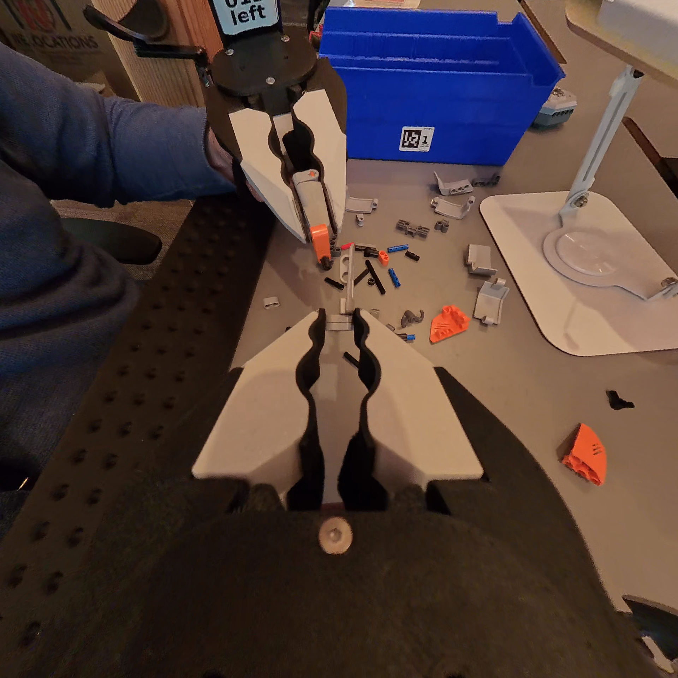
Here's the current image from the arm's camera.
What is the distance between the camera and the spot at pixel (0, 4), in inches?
68.5 inches.
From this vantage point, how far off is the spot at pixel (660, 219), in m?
0.345 meters.
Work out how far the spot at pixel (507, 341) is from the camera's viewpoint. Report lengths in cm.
26.4 centimeters.
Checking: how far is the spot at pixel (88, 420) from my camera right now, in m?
0.208 meters.
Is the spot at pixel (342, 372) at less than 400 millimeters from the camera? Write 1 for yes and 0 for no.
1
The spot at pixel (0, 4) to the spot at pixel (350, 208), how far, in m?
3.138 meters.
